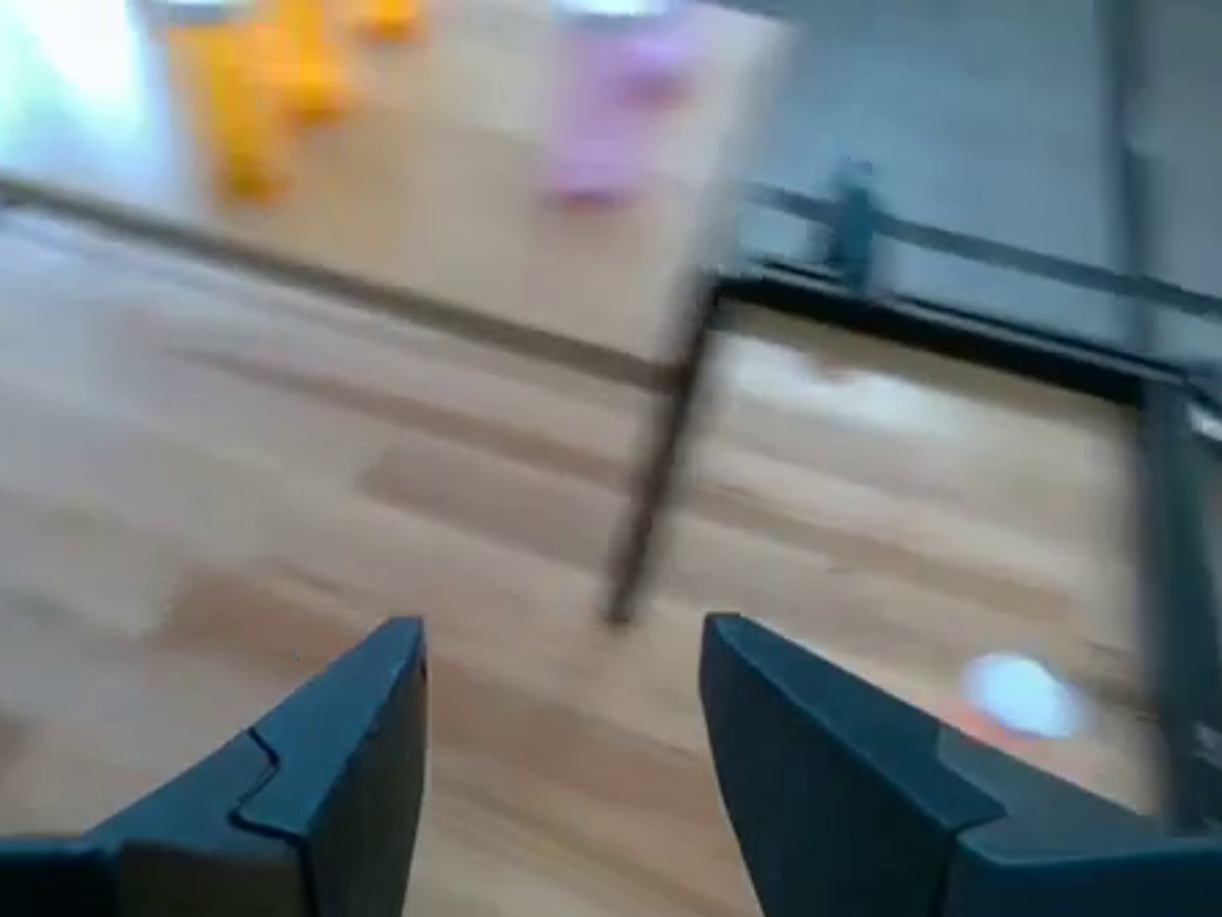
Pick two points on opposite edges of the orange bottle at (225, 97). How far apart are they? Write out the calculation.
Actual size ≈ 2.2 cm
Edges: (194, 104), (269, 88)
Size in pixels = √((269 − 194)² + (104 − 88)²) = 77 px
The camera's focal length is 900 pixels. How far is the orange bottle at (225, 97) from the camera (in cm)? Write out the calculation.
Depth = focal length × actual size / size in pixels = 900 × 2.2 / 77 = 25.7 cm
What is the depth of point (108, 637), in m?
0.350
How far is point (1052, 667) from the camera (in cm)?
35.8
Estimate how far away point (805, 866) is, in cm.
8.0
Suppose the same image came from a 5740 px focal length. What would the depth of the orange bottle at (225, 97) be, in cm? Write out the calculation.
Depth = focal length × actual size / size in pixels = 5740 × 2.2 / 77 = 164.0 cm
